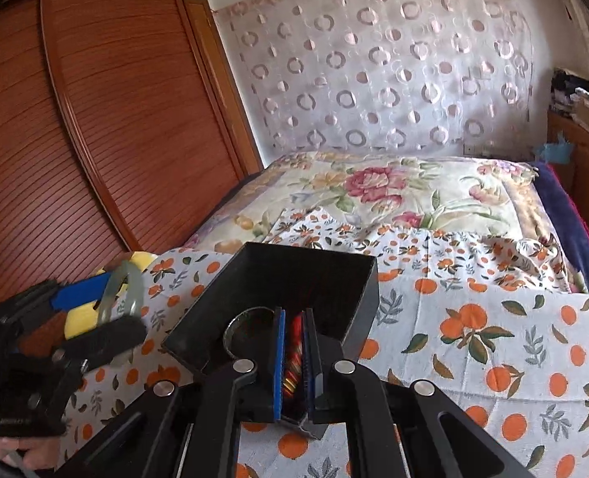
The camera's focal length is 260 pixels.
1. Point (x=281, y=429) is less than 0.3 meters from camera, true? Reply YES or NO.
YES
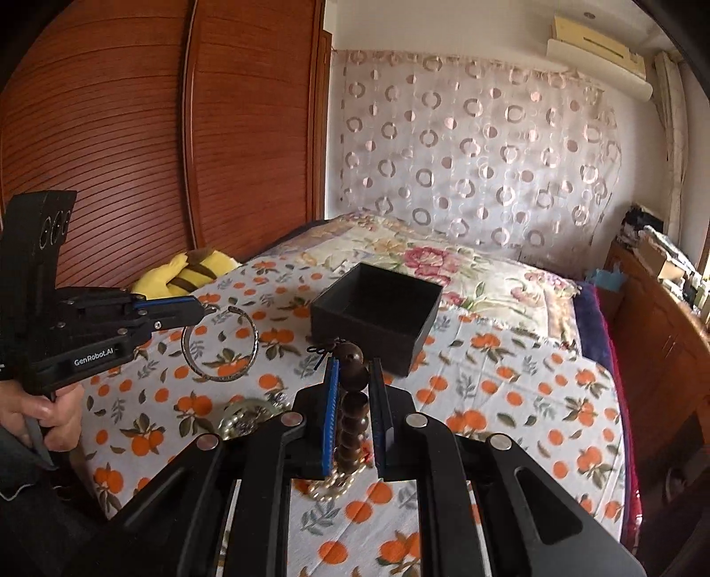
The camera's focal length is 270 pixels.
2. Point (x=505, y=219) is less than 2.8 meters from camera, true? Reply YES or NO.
YES
